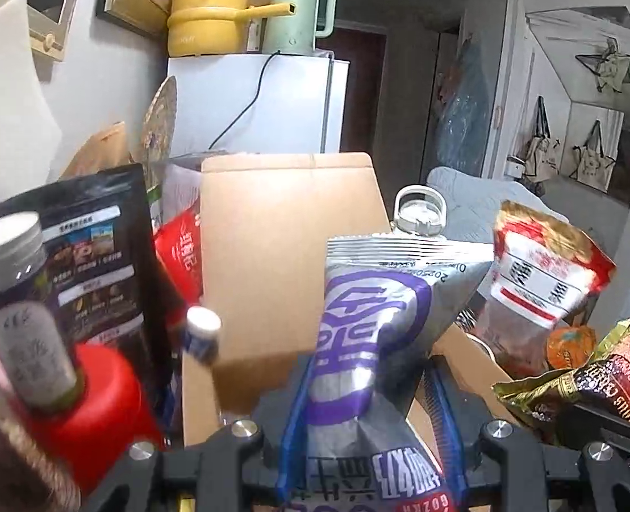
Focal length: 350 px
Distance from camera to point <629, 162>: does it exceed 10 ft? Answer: nope
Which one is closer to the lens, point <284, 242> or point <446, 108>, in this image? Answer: point <284, 242>
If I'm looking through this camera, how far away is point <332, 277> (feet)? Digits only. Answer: 0.4
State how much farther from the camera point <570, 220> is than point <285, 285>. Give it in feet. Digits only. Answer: 4.9
